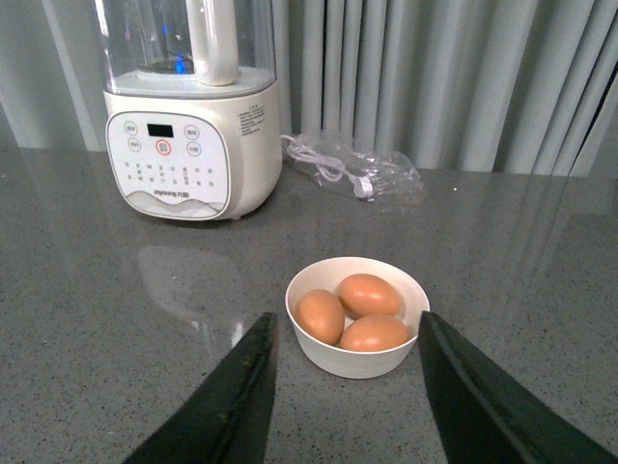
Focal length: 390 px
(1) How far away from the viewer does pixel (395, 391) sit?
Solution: 11.7in
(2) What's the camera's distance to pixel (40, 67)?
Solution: 27.2in
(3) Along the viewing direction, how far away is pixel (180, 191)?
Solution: 18.0in
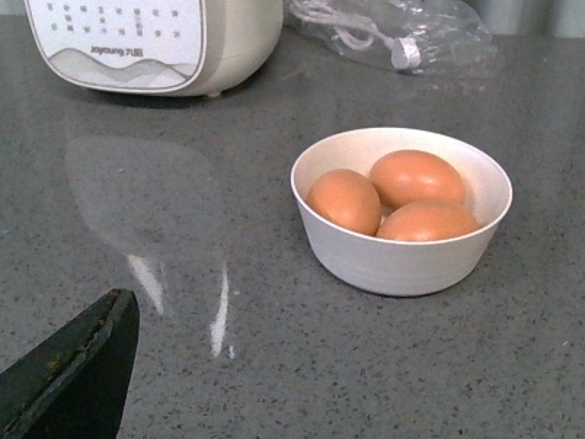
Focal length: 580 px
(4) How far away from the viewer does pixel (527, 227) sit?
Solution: 13.9in
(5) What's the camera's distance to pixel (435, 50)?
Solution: 21.6in
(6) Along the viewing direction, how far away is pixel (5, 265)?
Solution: 13.0in
